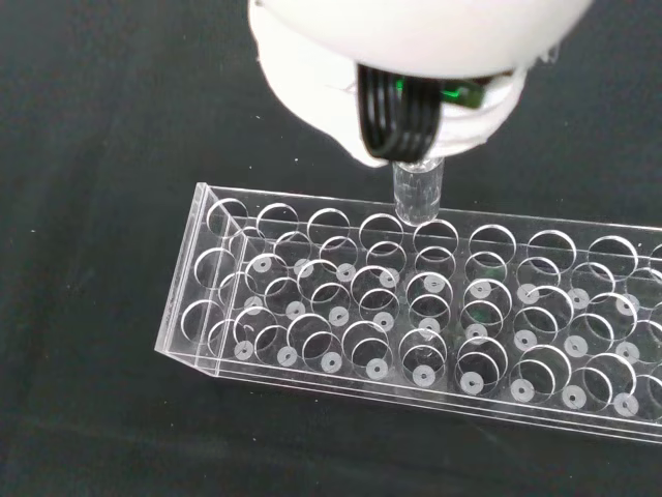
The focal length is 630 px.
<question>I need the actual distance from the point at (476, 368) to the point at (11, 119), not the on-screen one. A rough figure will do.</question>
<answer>319 millimetres</answer>
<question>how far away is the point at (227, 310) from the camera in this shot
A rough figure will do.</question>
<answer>329 millimetres</answer>
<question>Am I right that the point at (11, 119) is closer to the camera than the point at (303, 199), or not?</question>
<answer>no</answer>
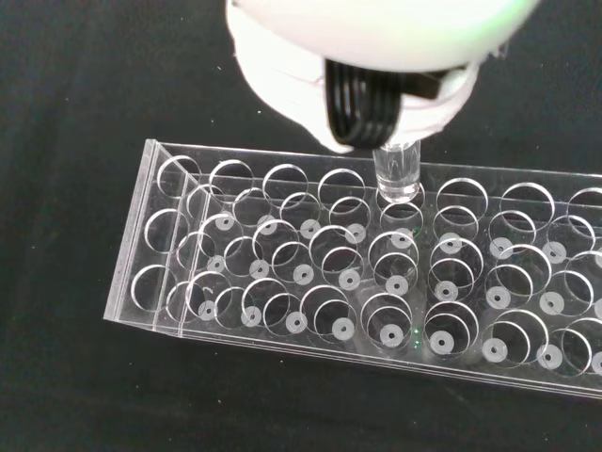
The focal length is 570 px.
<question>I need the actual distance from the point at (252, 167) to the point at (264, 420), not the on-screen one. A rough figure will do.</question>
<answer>123 millimetres</answer>
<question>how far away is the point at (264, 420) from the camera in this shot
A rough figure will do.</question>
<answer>280 millimetres</answer>
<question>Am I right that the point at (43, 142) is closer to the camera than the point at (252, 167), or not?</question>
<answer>no</answer>
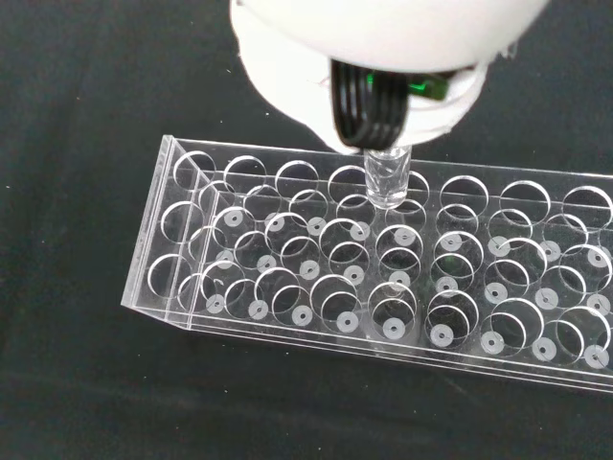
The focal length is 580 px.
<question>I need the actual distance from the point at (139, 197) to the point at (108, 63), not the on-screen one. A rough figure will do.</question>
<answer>93 millimetres</answer>
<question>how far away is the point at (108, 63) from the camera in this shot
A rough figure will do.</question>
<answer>366 millimetres</answer>
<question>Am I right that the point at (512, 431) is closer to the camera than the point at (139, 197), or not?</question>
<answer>yes</answer>
